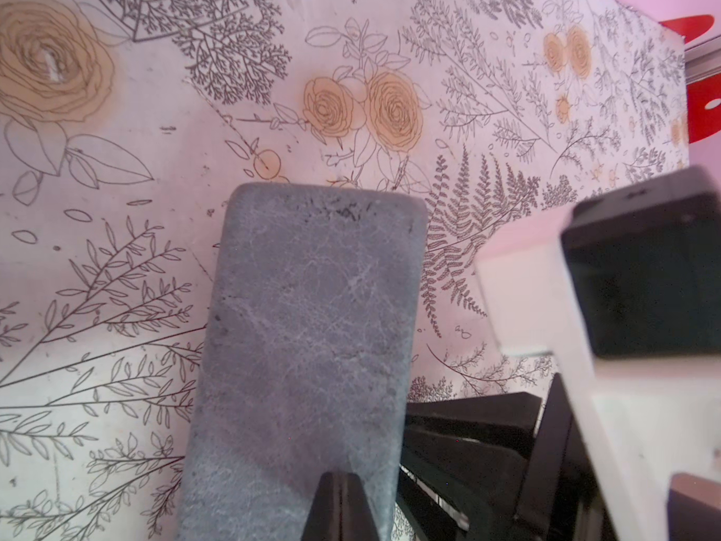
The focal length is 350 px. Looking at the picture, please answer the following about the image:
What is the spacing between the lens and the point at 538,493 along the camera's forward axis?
0.362 feet

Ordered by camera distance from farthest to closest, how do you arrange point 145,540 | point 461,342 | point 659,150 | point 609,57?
point 659,150, point 609,57, point 461,342, point 145,540

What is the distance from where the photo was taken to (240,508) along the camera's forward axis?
0.094 metres

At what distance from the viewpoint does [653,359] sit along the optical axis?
0.212ft

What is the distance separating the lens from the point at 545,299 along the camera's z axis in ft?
0.225

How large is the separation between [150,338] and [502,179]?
0.730 feet

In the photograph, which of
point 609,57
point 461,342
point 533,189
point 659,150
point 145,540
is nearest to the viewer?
point 145,540

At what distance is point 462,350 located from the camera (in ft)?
0.714

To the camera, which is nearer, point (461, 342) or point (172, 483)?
point (172, 483)

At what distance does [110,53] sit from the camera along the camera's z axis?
4.86 inches

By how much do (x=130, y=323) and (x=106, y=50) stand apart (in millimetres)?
89

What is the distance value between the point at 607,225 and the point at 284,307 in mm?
77

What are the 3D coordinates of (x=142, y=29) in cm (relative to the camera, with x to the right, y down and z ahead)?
(-7.9, -8.2, 12.9)

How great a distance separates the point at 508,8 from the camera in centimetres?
25.0

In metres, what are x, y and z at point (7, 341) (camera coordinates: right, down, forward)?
(-0.110, 0.021, 0.106)

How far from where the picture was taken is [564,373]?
0.220 feet

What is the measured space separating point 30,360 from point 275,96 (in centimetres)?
12.8

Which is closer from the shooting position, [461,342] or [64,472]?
[64,472]

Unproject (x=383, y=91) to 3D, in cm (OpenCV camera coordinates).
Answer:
(1.1, -8.7, 18.9)

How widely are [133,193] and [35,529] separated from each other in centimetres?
10.8

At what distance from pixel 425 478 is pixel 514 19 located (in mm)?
277

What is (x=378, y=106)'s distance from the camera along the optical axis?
0.187 metres

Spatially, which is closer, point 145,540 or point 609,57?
point 145,540
